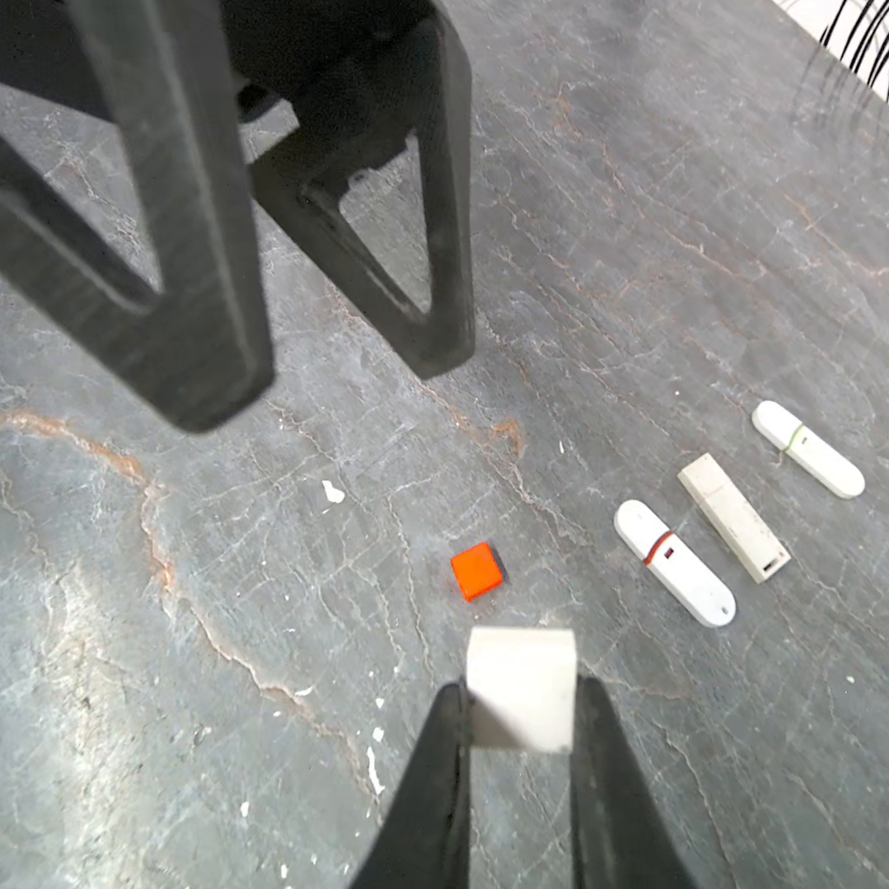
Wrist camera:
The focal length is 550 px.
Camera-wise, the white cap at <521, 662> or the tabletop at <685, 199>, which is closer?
white cap
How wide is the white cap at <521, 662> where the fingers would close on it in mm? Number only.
18
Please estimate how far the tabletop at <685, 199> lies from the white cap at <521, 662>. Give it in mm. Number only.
342
